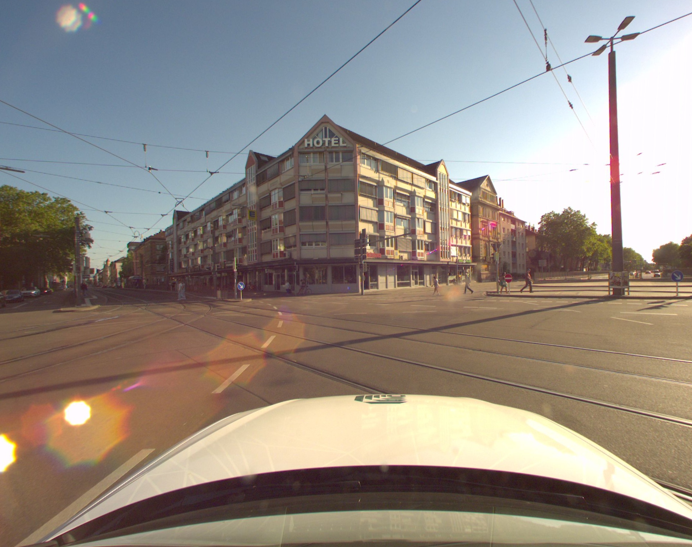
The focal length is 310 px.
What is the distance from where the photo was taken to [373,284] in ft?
124

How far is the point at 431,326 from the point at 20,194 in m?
84.9

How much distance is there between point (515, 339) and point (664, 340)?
301 cm

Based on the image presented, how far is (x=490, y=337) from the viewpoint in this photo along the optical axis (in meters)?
7.56

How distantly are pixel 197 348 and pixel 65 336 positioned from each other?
5913 mm

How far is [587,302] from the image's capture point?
45.2ft

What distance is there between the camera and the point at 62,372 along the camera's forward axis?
6.27 metres

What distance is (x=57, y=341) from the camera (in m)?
9.83

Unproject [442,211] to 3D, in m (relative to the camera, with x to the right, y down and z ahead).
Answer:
(15.23, -9.51, 47.20)

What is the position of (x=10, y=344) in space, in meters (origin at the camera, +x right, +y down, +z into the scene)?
(-9.27, 1.95, 9.67)

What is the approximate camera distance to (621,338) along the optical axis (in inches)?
261

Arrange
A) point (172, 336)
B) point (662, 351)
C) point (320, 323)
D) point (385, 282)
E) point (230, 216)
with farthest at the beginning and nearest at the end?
point (230, 216), point (385, 282), point (320, 323), point (172, 336), point (662, 351)

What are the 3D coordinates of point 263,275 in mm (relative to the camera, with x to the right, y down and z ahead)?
(-10996, 239, 43656)

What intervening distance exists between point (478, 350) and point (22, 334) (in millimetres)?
14764

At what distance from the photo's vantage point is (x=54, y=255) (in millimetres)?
66584

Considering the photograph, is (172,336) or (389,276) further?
(389,276)

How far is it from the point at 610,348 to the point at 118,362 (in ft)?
33.0

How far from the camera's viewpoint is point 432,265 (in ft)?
145

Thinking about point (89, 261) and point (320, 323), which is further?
point (89, 261)

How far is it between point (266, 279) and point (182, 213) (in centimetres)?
5137

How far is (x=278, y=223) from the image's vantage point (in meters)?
39.1

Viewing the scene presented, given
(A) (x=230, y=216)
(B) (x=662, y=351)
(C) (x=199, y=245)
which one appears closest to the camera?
(B) (x=662, y=351)

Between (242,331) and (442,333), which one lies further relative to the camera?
(242,331)
